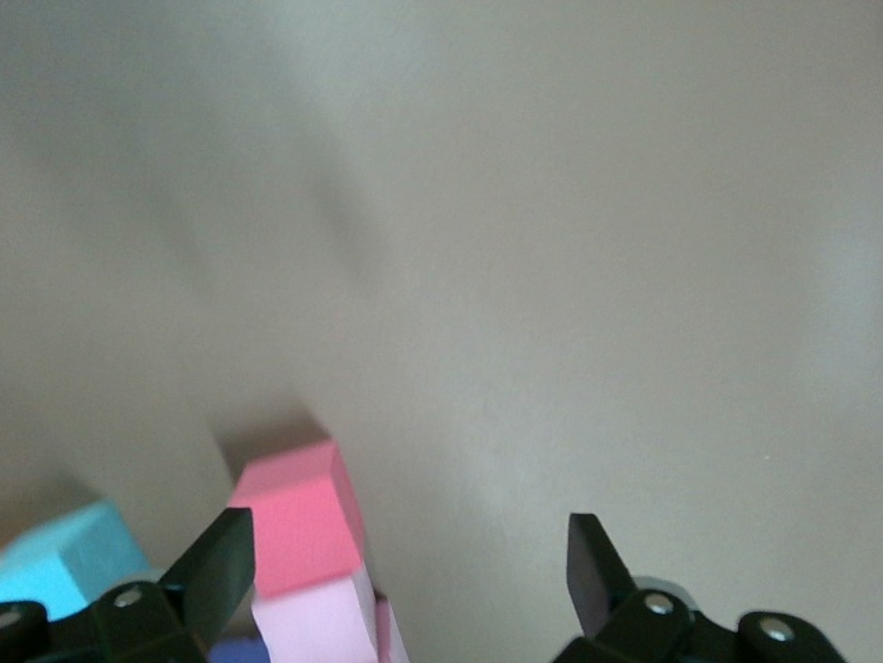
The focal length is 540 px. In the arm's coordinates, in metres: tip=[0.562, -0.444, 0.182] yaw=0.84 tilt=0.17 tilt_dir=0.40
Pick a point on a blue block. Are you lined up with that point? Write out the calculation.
Blue block: pixel (72, 558)
Going straight down, the gripper lands at: (386, 388)
Offset right in the picture ≈ -0.172 m
Offset up in the picture ≈ -0.071 m
Picture right, in the arm's axes = (cos(yaw), sin(yaw)) = (cos(0.84), sin(0.84)) = (0.667, 0.745)
Picture up, in the arm's axes = (-sin(yaw), cos(yaw)) = (-0.745, 0.667)
Move = offset right * picture right + offset up * picture up = -0.172 * (0.667, 0.745) + (-0.071) * (-0.745, 0.667) = (-0.062, -0.175) m
Goal = tip + move = (0.562, -0.444) + (-0.062, -0.175) = (0.500, -0.619) m
Distance to move = sqrt((-0.062)^2 + (-0.175)^2) = 0.186 m
Lined up (within 0.02 m)? 0.186 >= 0.02, so no
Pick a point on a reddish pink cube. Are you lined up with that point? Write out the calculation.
Reddish pink cube: pixel (298, 493)
Going straight down, the gripper lands at: (386, 388)
Offset right in the picture ≈ -0.050 m
Offset up in the picture ≈ -0.040 m
Picture right, in the arm's axes = (cos(yaw), sin(yaw)) = (cos(0.84), sin(0.84)) = (0.667, 0.745)
Picture up, in the arm's axes = (-sin(yaw), cos(yaw)) = (-0.745, 0.667)
Move = offset right * picture right + offset up * picture up = -0.050 * (0.667, 0.745) + (-0.040) * (-0.745, 0.667) = (-0.004, -0.064) m
Goal = tip + move = (0.562, -0.444) + (-0.004, -0.064) = (0.558, -0.508) m
Distance to move = sqrt((-0.004)^2 + (-0.064)^2) = 0.064 m
Lined up (within 0.02 m)? 0.064 >= 0.02, so no
